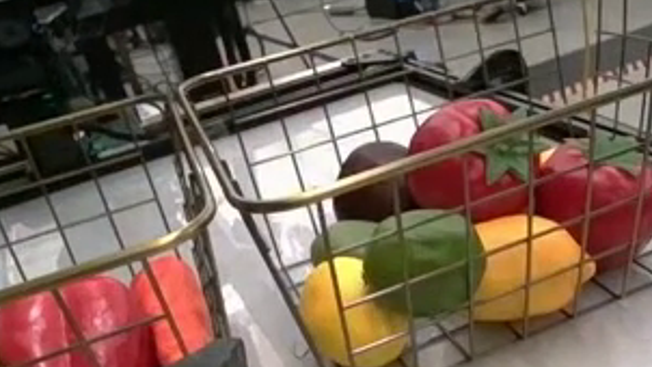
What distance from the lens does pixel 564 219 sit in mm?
344

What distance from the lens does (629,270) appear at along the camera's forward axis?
1.175 feet

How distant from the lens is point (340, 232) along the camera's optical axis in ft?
1.299

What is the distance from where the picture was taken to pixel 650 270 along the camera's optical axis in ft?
1.208

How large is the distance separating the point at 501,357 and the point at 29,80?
1.659ft

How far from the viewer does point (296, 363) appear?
365mm

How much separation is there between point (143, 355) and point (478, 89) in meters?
0.460

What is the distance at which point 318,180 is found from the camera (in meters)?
0.606

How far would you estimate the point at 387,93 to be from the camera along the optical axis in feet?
2.663

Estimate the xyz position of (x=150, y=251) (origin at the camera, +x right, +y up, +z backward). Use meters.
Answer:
(-0.055, -0.022, -0.227)

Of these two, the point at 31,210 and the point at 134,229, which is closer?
the point at 134,229

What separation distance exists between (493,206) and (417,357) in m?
0.086

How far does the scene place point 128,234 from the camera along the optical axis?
1.931 feet

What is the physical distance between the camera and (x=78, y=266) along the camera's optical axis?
0.733 feet

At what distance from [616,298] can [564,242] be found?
50 mm

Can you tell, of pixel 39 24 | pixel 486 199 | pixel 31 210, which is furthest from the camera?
pixel 31 210

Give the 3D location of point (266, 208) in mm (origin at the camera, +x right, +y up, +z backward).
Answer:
(-20, -9, -250)

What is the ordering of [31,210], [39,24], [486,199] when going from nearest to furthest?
[486,199], [39,24], [31,210]

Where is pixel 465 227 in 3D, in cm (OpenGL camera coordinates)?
(6.4, -2.0, -31.3)

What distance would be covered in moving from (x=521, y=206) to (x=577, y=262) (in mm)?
39

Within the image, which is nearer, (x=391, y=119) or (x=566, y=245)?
(x=566, y=245)

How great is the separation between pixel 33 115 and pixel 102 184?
3.48 inches
